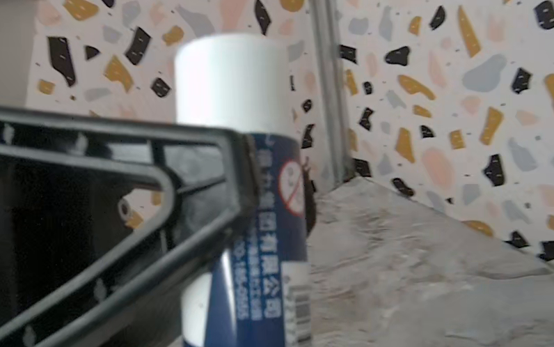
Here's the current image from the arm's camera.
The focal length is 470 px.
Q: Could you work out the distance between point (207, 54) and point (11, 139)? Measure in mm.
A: ~40 millimeters
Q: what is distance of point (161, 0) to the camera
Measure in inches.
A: ~25.6 inches
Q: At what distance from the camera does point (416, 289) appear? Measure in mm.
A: ~581 millimeters
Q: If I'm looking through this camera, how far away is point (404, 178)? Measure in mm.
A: ~776 millimeters
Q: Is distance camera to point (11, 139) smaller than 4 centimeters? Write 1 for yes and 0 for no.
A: 0
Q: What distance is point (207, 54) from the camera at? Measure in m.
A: ~0.087 meters
